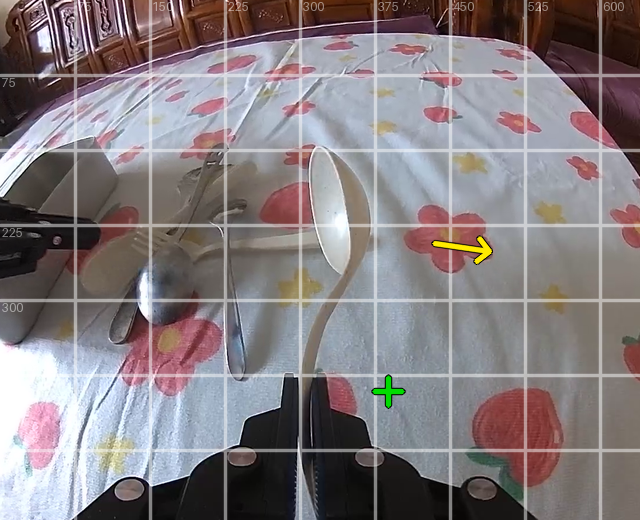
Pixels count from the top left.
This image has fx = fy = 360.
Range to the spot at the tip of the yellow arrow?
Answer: 20.3 centimeters.
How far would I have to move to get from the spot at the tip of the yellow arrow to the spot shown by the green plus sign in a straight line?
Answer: 10.8 centimeters.
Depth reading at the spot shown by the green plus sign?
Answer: 15.9 centimeters.
